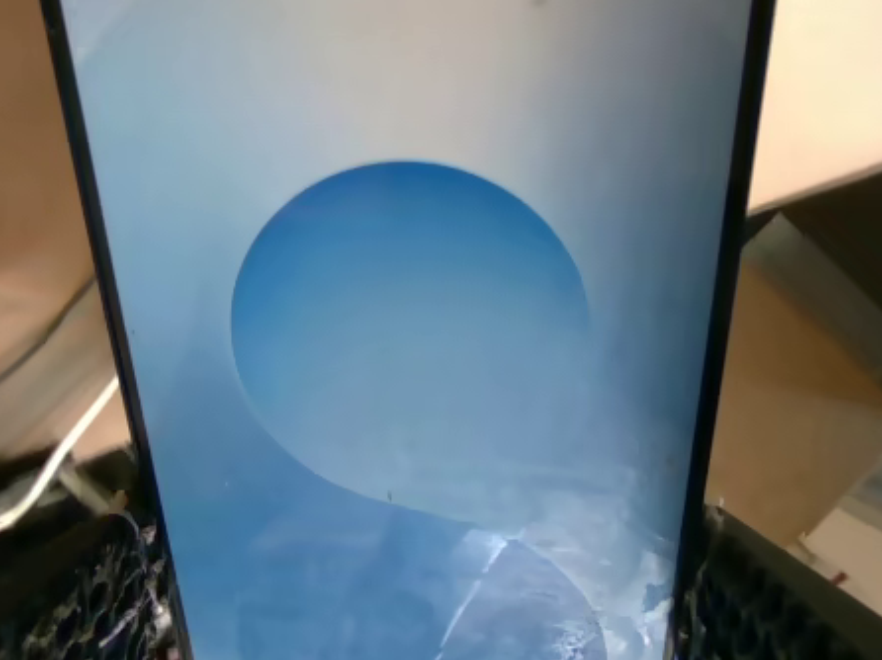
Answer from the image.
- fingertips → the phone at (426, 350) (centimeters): 3.1
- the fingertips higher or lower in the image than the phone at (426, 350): lower
